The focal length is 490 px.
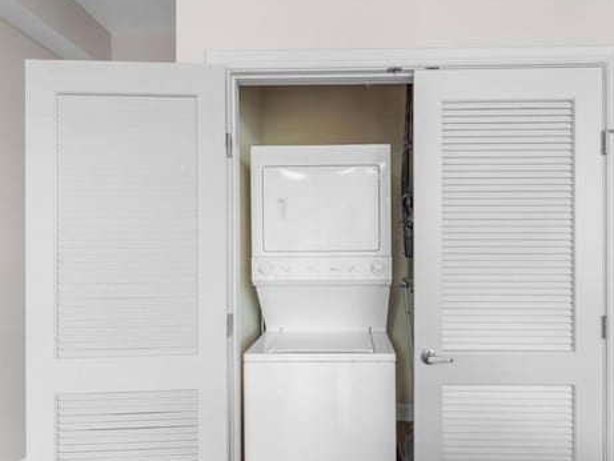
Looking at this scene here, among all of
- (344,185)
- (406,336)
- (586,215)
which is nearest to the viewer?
(586,215)

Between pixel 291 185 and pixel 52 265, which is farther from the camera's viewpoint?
pixel 291 185

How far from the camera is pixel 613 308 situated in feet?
6.33

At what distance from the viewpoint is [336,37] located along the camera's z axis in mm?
2126

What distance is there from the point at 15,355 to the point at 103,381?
1300 mm

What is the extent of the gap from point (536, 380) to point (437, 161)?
3.27 ft

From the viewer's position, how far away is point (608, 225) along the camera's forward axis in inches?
76.7

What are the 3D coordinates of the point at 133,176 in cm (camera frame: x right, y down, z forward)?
(-68, -21, 199)

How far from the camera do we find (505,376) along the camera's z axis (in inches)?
77.3

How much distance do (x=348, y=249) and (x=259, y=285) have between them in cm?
52

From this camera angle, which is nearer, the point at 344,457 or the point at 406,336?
the point at 344,457

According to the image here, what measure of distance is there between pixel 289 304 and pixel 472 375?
3.60 feet

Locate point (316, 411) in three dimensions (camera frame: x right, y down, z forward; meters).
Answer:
(0.04, 0.79, 2.11)

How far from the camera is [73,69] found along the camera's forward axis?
1985 millimetres

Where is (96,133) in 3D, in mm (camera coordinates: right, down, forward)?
(-816, -374, 1983)

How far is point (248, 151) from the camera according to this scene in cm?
291

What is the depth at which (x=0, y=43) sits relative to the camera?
287cm

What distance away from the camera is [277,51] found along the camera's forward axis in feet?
7.02

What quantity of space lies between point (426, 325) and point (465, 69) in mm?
1082

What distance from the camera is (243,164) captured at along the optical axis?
2816 millimetres

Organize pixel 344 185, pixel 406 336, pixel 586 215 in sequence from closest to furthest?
1. pixel 586 215
2. pixel 344 185
3. pixel 406 336

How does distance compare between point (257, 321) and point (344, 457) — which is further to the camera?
point (257, 321)

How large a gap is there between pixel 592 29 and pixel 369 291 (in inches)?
63.3
